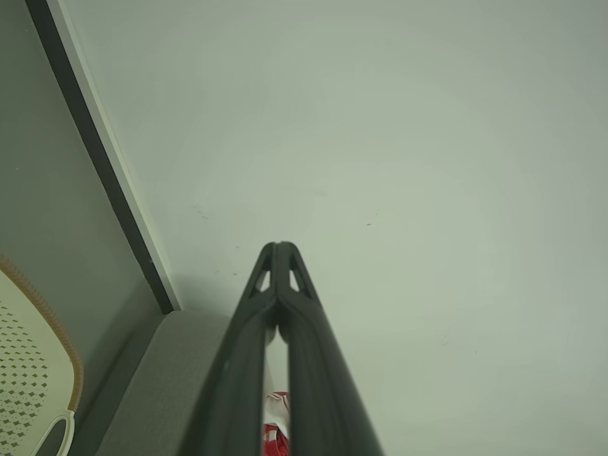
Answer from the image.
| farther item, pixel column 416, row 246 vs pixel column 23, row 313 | pixel column 416, row 246 |
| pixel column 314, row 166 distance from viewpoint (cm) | 62.6 |
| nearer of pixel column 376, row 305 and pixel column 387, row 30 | pixel column 387, row 30 |
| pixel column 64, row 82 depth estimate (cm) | 51.5 |
